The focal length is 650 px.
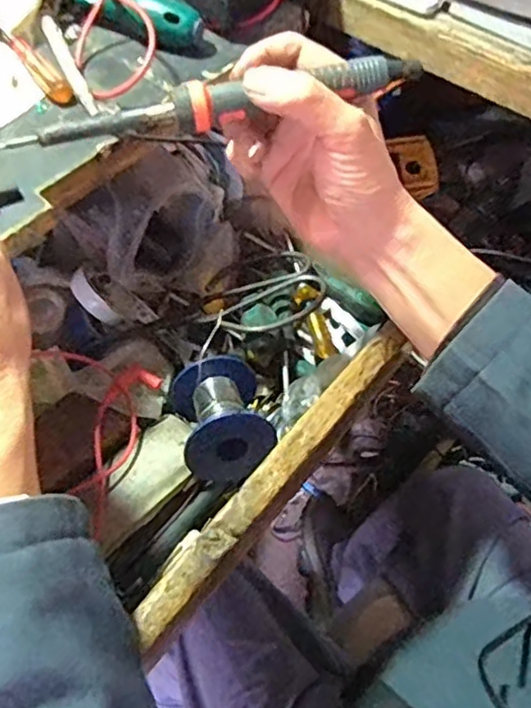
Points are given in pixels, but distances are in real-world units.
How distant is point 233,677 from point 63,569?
0.314 m

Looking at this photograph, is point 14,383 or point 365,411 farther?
point 365,411

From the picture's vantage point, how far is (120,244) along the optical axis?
52.7cm

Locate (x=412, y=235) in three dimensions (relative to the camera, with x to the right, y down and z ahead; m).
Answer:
(0.087, -0.070, 0.382)

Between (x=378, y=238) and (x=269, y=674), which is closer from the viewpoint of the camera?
(x=378, y=238)

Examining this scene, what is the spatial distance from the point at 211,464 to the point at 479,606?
27.5cm

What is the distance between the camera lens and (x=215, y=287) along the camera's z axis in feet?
1.791

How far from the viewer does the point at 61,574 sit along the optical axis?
0.280 meters

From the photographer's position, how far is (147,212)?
0.527 meters

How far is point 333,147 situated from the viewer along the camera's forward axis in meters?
0.347

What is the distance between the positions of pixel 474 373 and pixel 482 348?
0.053ft

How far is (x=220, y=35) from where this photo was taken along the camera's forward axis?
1.527 ft

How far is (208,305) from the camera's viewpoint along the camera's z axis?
0.534 metres

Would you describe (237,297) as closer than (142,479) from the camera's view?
No

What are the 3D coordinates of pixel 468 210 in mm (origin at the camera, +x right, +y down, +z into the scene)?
(277, -197, 886)

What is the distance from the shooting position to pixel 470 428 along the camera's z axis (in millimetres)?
406

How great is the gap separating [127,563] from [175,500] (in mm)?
52

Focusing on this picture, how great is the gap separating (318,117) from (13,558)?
0.257 meters

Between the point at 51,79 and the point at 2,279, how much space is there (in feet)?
0.595

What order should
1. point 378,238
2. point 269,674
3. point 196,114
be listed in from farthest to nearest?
point 269,674 → point 378,238 → point 196,114

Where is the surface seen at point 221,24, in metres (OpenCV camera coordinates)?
(-0.031, -0.237, 0.459)

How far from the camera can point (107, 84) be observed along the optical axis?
437 mm

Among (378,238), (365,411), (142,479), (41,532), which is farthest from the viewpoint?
(365,411)
